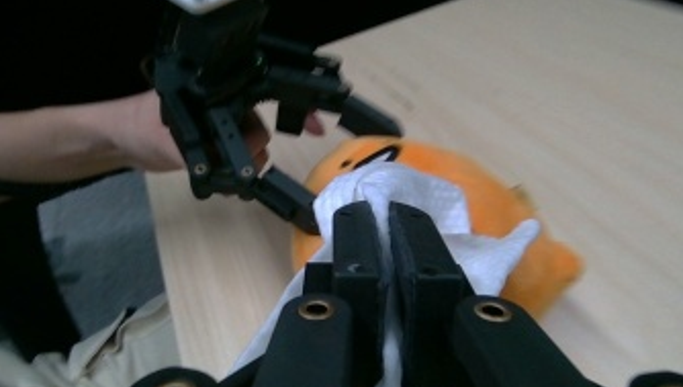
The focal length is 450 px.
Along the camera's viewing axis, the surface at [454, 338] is 3in out.
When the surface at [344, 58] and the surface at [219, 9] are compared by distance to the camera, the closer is the surface at [219, 9].
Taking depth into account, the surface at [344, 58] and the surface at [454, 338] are 20in apart.
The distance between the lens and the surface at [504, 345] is 2in.
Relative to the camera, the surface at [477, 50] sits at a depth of 20in.
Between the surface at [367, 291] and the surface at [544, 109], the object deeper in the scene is the surface at [544, 109].
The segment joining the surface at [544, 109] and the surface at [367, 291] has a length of 15in.
